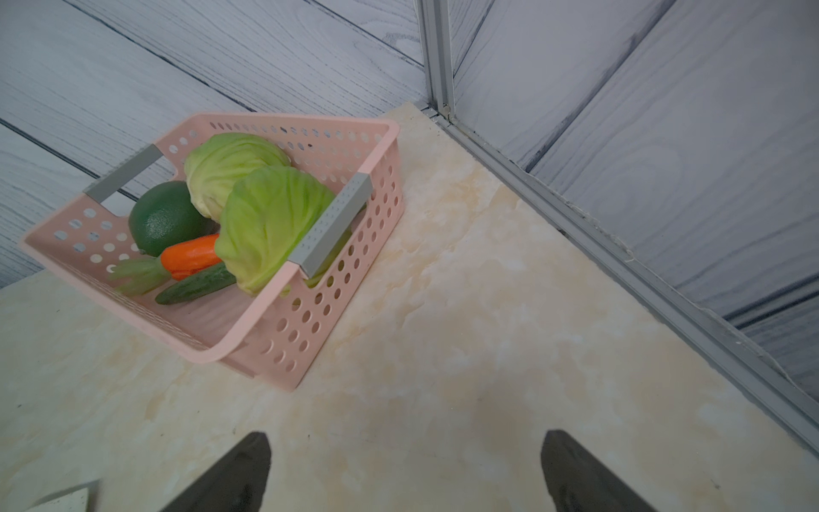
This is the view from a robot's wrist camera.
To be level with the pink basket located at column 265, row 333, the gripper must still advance 6.1 centimetres.
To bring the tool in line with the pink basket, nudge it left.
